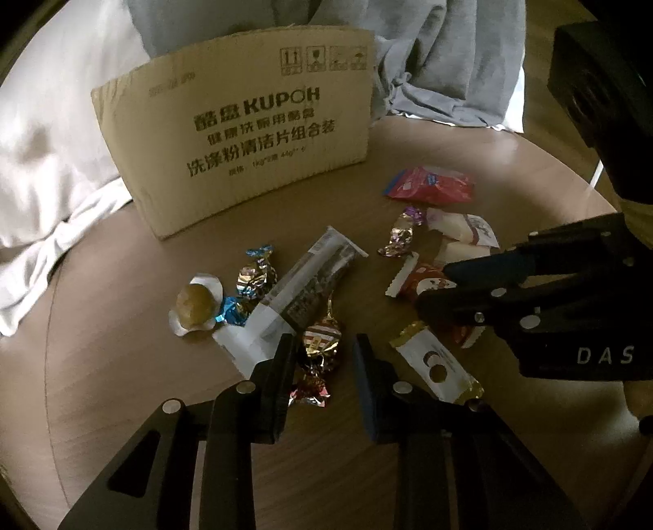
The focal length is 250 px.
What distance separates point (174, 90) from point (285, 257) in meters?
0.145

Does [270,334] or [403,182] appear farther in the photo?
[403,182]

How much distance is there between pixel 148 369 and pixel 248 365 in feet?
0.237

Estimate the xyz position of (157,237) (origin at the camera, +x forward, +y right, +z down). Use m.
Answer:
(0.186, -0.147, -0.035)

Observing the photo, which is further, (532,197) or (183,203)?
(532,197)

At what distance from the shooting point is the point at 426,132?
33.4cm

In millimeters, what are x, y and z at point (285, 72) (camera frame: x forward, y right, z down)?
(140, -29, -152)

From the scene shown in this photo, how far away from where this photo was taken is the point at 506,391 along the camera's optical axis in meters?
0.103

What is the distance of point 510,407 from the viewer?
0.319ft

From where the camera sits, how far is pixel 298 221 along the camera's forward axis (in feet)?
0.637

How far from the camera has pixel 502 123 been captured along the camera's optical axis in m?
0.392

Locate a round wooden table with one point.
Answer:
(123,408)

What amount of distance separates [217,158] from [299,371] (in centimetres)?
16.3

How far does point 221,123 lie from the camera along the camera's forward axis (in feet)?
0.485

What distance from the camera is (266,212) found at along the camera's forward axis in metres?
0.205

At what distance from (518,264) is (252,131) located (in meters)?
0.200

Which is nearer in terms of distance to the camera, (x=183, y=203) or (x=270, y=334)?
(x=270, y=334)

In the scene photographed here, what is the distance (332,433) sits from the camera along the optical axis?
0.102 meters
